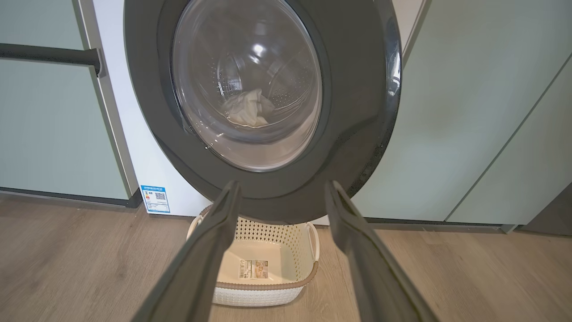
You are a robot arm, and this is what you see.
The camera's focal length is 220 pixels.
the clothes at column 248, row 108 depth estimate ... 49.8 cm
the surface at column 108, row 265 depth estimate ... 54.4 cm
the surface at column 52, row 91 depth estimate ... 43.5 cm
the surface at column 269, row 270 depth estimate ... 60.5 cm
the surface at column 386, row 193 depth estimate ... 67.2 cm
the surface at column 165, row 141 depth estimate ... 47.7 cm
